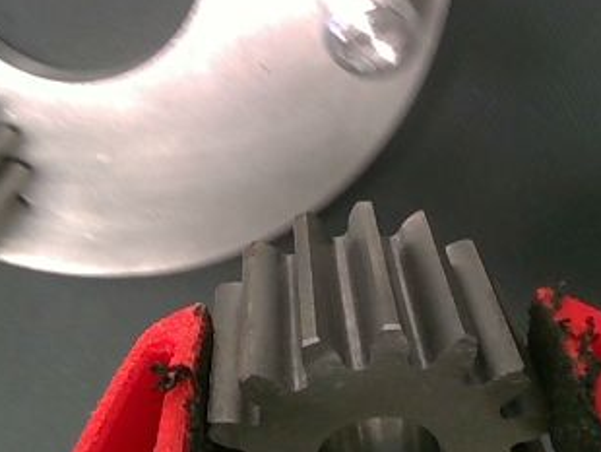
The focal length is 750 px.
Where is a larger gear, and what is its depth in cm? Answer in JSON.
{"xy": [379, 408], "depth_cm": 8.2}
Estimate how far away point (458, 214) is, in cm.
16.0
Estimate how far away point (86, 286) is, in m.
0.166
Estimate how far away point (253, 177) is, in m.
0.149
